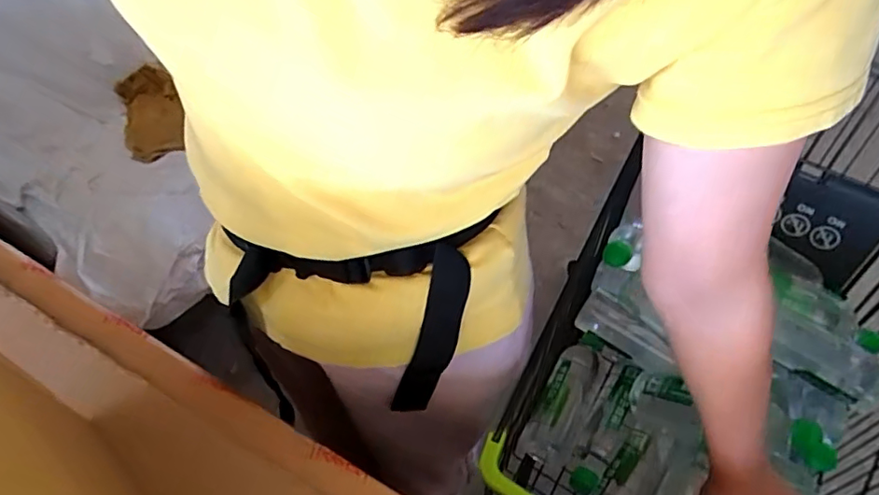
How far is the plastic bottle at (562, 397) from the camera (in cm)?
73.5
